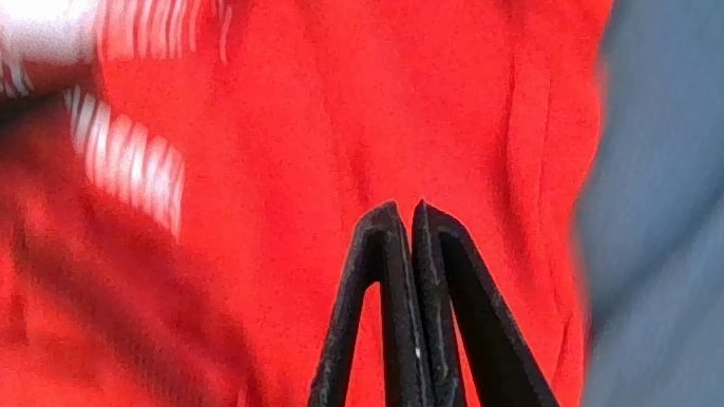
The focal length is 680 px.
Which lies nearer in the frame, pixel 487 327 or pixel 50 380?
pixel 487 327

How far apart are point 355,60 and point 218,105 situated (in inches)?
1.82

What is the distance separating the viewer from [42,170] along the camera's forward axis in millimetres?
214

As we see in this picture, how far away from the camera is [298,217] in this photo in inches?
7.53

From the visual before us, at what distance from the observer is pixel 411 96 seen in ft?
0.601

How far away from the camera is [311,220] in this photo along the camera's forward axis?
0.190 metres

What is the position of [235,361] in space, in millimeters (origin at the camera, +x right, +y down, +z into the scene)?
(-38, 47, 200)

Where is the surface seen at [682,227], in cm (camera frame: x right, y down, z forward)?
(8.9, 0.7, 18.8)

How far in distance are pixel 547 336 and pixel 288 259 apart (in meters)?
0.075

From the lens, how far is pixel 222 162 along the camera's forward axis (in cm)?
19.8

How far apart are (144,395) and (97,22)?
116 mm

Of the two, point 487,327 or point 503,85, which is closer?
point 487,327

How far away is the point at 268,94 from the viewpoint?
0.660 ft

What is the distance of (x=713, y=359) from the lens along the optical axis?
186 mm

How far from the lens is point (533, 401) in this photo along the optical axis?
84 millimetres

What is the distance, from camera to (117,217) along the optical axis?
0.211 m

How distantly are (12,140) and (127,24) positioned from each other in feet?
0.175

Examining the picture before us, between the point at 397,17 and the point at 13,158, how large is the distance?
131mm

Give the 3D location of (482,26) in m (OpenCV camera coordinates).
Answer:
(0.033, -0.049, 0.188)

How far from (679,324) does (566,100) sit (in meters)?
0.070

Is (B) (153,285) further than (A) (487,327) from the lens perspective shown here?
Yes
